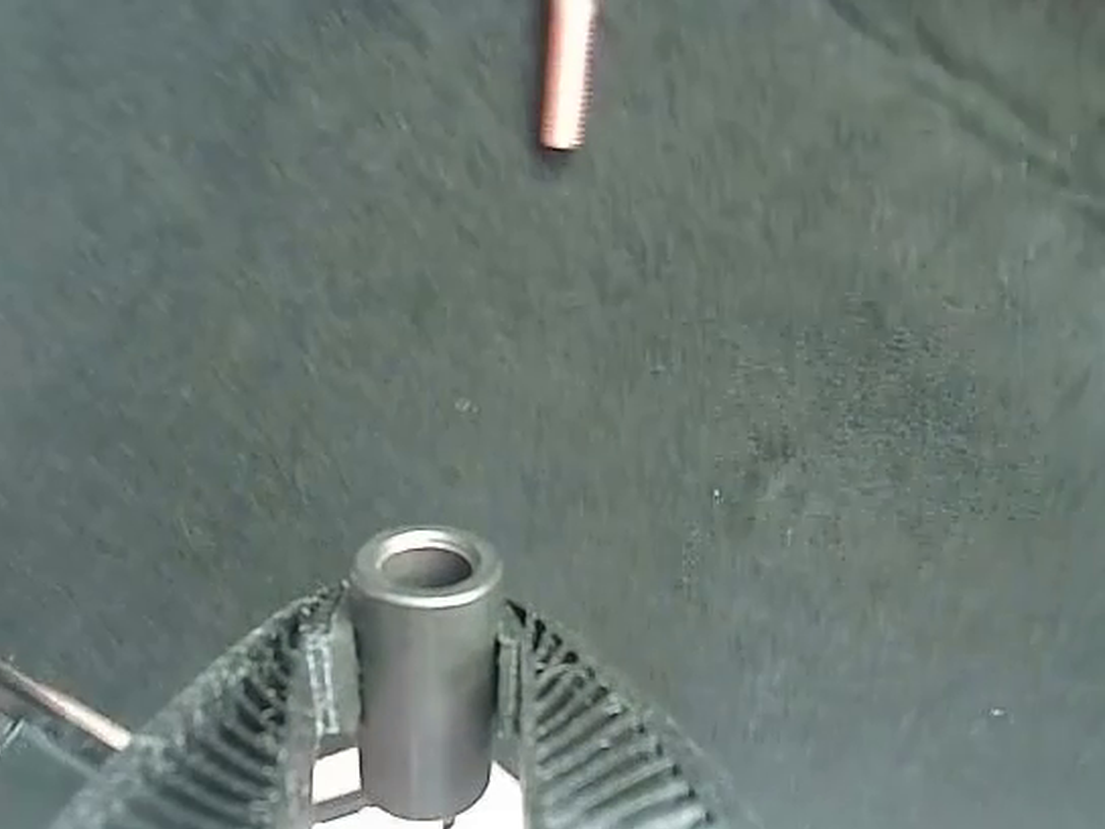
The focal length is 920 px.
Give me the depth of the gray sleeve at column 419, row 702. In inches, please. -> Looks like 4.9 inches.
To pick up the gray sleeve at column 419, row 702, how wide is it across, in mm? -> 18 millimetres wide.
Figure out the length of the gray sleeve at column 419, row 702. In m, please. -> 0.042 metres end to end.
